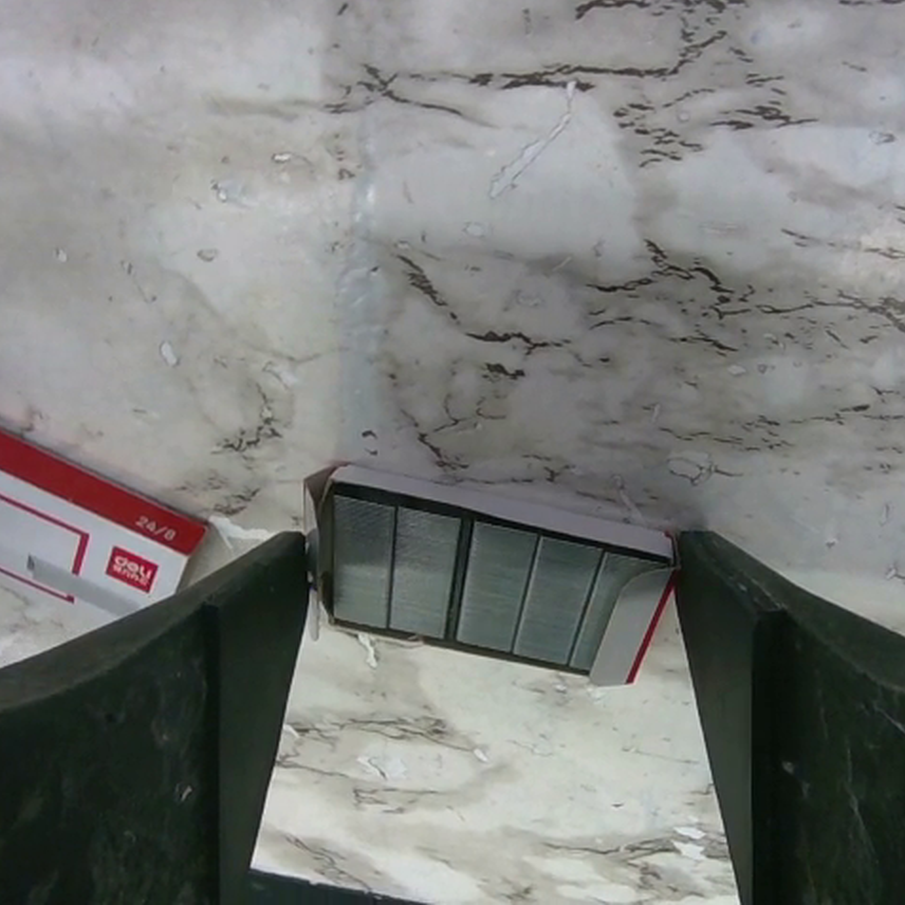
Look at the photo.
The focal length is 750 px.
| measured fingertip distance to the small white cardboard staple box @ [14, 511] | 10 cm |
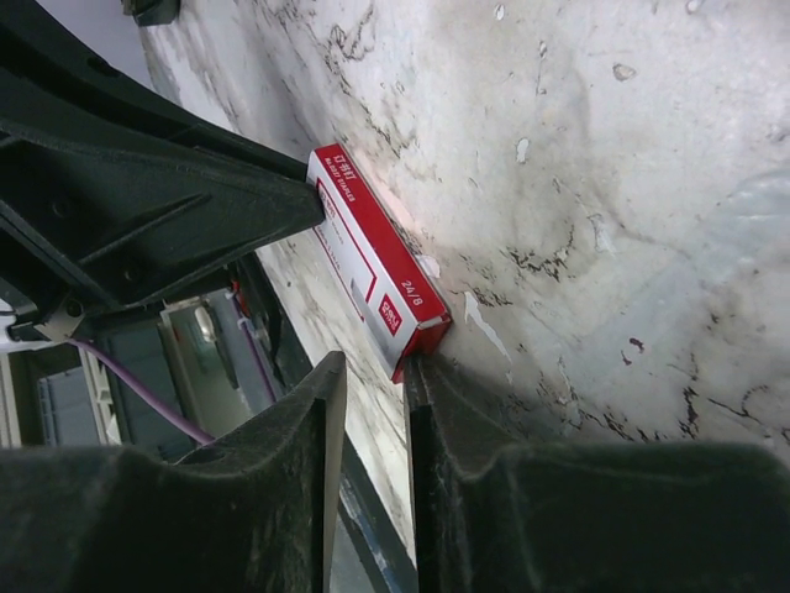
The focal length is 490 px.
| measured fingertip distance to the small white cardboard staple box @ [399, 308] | 2 cm |
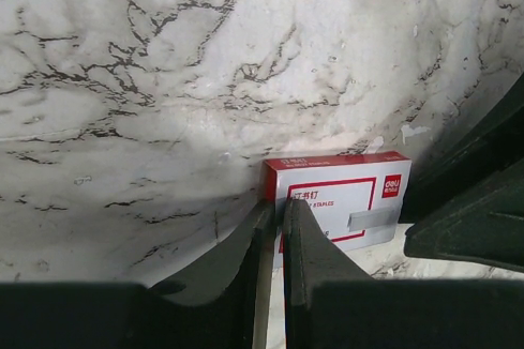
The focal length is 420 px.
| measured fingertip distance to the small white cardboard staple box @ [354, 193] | 3 cm |
